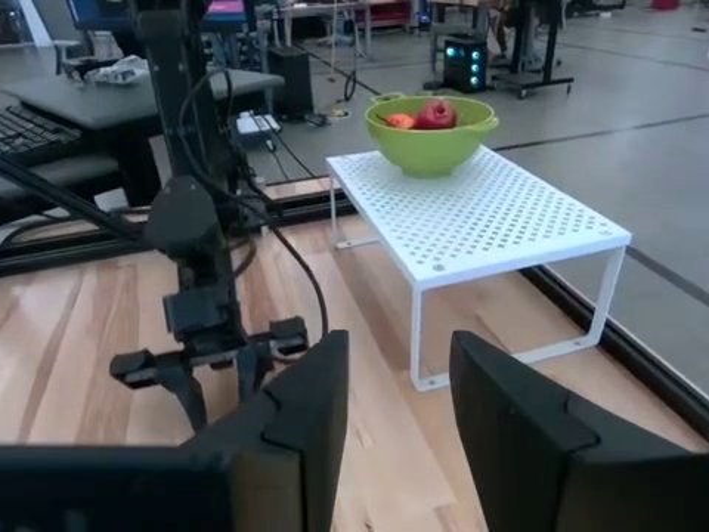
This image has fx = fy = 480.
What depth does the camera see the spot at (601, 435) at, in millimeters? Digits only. 61
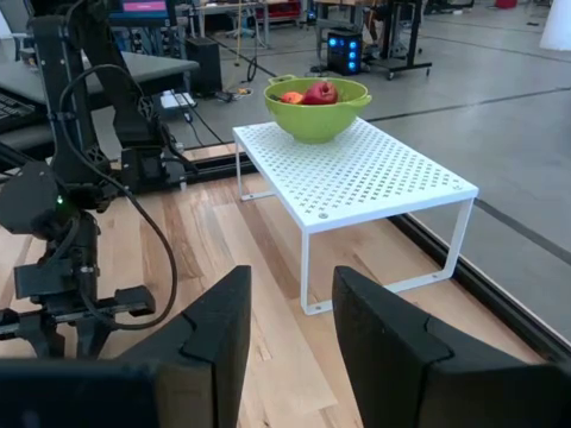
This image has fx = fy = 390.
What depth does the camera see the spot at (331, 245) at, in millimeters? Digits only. 598
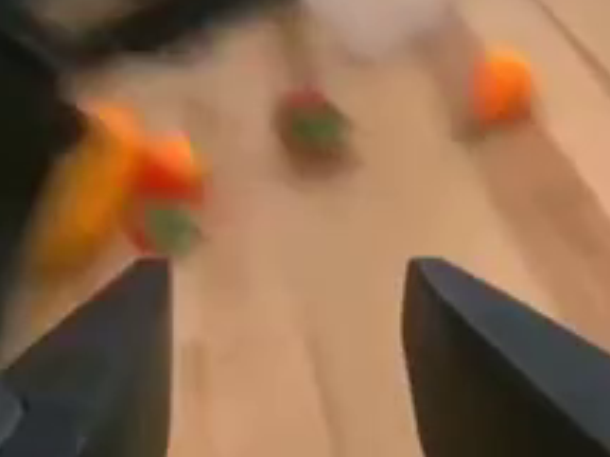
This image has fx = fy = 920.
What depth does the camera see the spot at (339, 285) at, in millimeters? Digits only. 398
